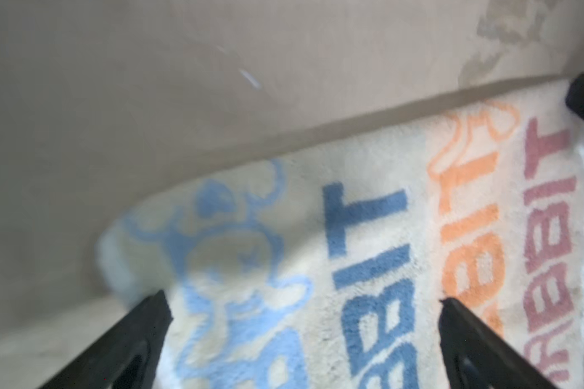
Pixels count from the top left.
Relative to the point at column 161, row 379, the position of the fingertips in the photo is higher.
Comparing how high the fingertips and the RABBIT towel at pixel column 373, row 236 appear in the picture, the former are lower.
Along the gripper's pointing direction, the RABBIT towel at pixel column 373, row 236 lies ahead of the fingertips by 4.5 cm.
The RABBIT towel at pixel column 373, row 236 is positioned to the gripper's right.
